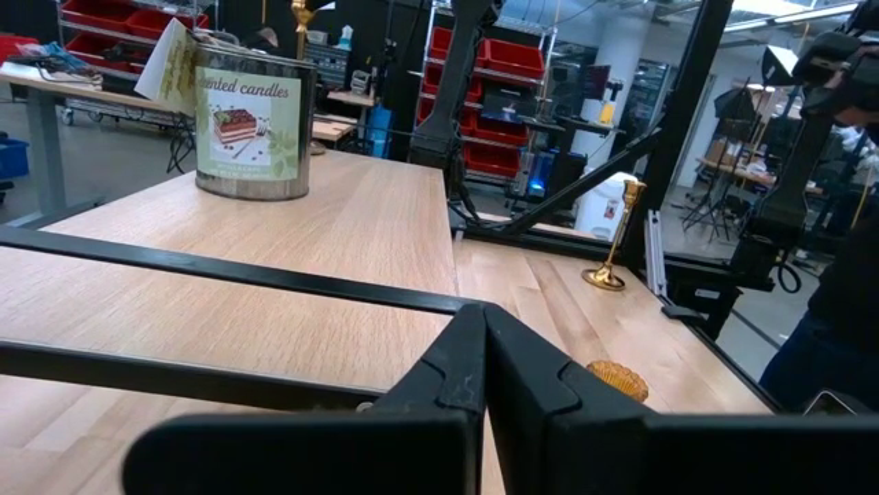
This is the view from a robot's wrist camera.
<question>Tell me how wide the silver can is. Report lengths in cm.</question>
<answer>7.0</answer>
<question>Is the silver can nearer the camera than the gold brass holder at <599, 277>, or is it the reverse?</question>
<answer>silver can</answer>
